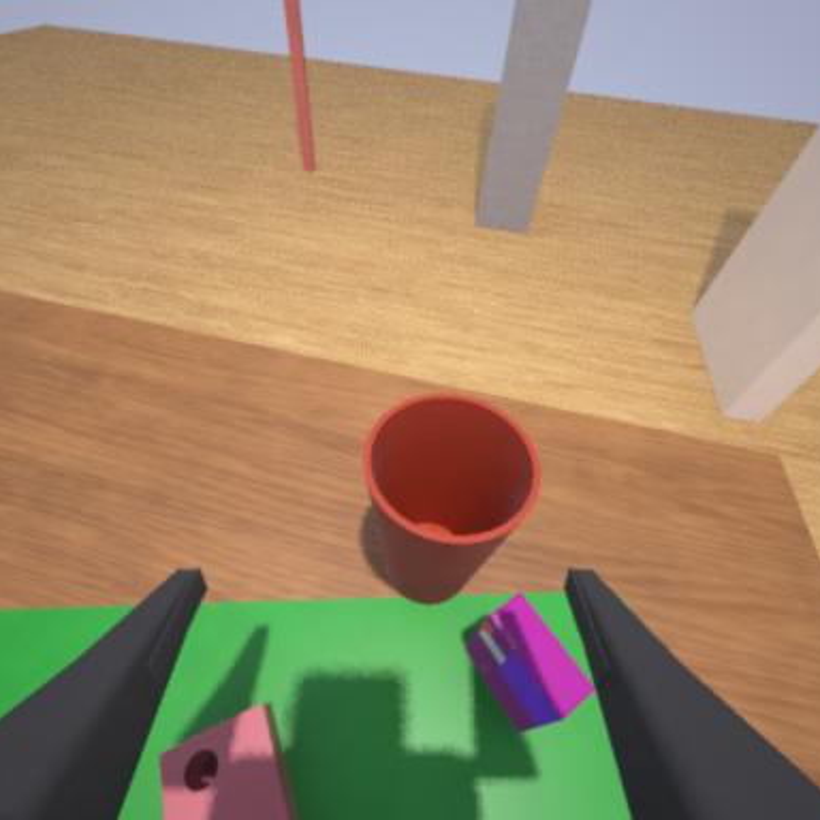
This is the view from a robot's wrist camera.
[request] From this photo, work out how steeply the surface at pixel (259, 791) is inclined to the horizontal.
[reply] Approximately 0 degrees.
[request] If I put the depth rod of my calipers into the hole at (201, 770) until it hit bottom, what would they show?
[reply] Approximately 2 cm.
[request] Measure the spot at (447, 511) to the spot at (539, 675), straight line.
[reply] Approximately 11 cm.
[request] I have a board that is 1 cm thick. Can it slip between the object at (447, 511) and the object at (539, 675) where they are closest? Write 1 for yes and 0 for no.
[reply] 1
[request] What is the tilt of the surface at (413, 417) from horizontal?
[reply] Approximately 83 degrees.
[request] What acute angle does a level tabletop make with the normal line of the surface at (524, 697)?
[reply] Approximately 0 degrees.
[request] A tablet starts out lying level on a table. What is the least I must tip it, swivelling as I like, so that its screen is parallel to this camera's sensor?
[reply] Approximately 41 degrees.
